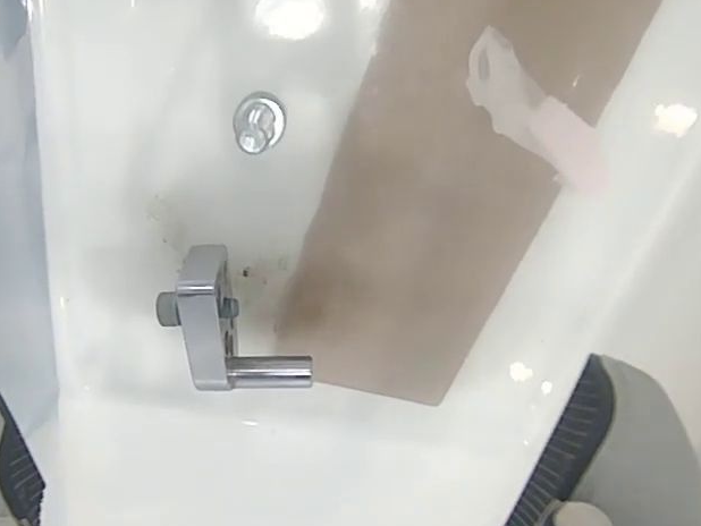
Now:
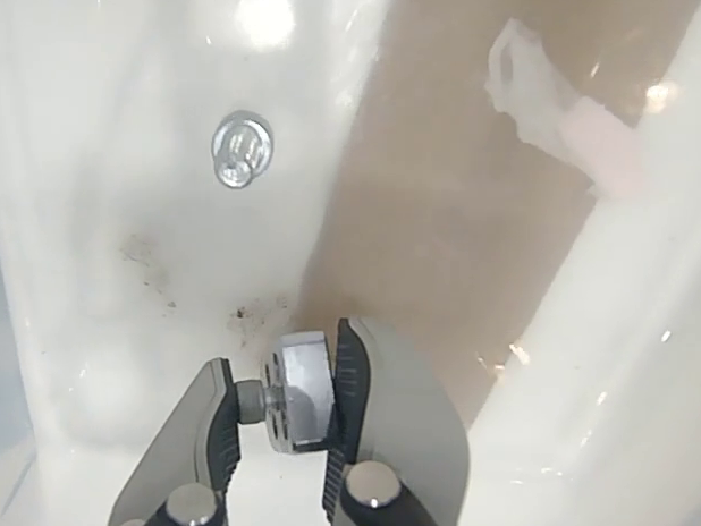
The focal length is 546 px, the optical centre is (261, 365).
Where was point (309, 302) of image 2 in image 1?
[306, 265]
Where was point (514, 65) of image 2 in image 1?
[490, 66]
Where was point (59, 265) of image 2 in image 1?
[92, 220]
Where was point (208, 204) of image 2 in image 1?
[224, 171]
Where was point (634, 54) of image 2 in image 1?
[594, 61]
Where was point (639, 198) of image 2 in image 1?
[598, 188]
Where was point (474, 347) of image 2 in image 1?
[452, 316]
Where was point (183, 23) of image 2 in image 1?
[214, 14]
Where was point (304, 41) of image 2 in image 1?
[315, 35]
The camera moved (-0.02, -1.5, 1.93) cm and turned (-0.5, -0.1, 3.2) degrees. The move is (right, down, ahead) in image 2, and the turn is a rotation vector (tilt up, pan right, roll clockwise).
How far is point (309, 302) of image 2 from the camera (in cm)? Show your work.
Same point in image 1: (306, 265)
Lens distortion: small
Corrected for the turn = (306, 265) rotated by (0.5, 0.1, -3.2) degrees = (301, 258)
Shift in y = 258 - 302 = -44 px
Pixels from centre = 258 - 365 = -107 px
Depth = (focal length * move down - pixels from centre * move ahead) / shift = (546 * (-1.5) - (-107) * 1.93) / (-44) = (-819 - (-206.51)) / (-44) = -612.49 / (-44) = 13.9 cm
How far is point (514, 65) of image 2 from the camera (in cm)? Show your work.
Same point in image 1: (490, 66)
Lens distortion: too large to triangulate
Depth by eye: about 10.7 cm
